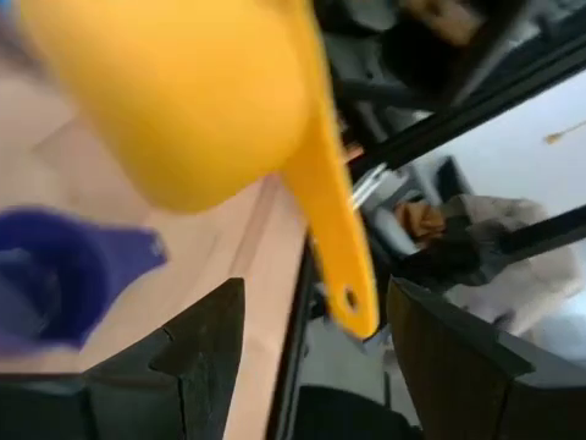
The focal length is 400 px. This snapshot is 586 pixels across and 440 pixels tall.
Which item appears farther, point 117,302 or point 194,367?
point 117,302

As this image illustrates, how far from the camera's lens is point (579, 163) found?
2815mm

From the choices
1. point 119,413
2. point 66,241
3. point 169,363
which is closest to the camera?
point 119,413

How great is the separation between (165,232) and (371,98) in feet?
1.111

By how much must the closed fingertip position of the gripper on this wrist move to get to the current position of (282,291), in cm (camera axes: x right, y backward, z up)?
(-1.8, -34.5, -6.2)

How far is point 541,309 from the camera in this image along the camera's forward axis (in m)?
1.051

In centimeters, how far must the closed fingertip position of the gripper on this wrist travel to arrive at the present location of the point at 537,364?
5.7

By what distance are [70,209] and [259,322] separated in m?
0.207

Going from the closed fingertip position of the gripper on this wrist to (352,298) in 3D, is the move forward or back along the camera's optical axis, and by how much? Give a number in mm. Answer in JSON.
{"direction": "forward", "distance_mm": 29}

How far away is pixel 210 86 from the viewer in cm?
9.0

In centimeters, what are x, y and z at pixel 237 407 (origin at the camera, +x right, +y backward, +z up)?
(-4.7, -33.0, -15.9)

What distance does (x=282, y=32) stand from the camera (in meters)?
0.094

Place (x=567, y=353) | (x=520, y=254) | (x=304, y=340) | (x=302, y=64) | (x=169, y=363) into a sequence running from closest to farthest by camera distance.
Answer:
(x=169, y=363)
(x=302, y=64)
(x=304, y=340)
(x=520, y=254)
(x=567, y=353)

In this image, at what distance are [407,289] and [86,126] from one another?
1.038ft

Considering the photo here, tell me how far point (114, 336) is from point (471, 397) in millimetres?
258

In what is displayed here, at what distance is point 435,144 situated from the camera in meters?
0.558

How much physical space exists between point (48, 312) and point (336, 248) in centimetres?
20.3

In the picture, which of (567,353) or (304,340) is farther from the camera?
(567,353)

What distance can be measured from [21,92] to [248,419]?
0.317 m

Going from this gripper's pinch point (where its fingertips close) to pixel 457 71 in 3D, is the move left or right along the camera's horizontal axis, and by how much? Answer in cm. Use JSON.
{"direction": "right", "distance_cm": 4.7}

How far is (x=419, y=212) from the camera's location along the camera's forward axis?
5.034 ft

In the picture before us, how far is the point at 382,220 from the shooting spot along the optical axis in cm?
100.3

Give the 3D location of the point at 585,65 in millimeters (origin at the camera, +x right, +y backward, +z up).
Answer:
(335, -463, 177)

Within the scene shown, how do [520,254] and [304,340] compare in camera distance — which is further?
[520,254]

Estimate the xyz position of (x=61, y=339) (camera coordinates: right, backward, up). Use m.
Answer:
(-0.124, -0.205, -0.064)

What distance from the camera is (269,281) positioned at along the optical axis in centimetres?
44.1

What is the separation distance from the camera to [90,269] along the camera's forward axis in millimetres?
236
